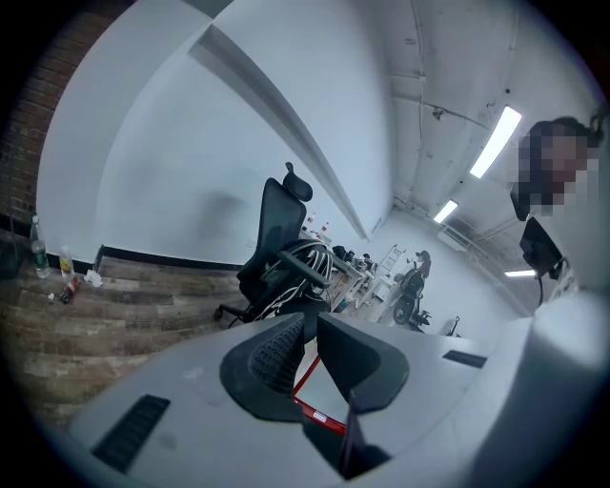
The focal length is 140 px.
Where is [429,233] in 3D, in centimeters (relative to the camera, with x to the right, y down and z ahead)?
(399.9, -35.4, 397.7)

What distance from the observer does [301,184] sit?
1.00 metres

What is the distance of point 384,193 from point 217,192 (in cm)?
353.9

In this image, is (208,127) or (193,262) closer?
(208,127)

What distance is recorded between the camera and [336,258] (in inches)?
52.61

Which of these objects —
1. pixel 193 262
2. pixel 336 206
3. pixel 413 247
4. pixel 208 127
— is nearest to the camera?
pixel 208 127

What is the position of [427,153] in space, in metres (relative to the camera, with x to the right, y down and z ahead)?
(2.335, -1.771, 2.089)

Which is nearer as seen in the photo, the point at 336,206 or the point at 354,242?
the point at 336,206

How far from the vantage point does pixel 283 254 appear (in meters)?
0.57

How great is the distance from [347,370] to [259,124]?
1254 millimetres

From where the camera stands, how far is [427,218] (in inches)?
152.41

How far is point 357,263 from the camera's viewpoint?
4.565 ft

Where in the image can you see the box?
(310, 405)

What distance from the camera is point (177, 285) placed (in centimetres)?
81.5

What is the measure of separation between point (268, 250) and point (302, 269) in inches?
14.47

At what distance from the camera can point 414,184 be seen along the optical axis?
10.052 feet

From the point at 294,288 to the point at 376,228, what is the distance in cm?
453.7

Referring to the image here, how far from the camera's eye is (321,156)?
1300mm
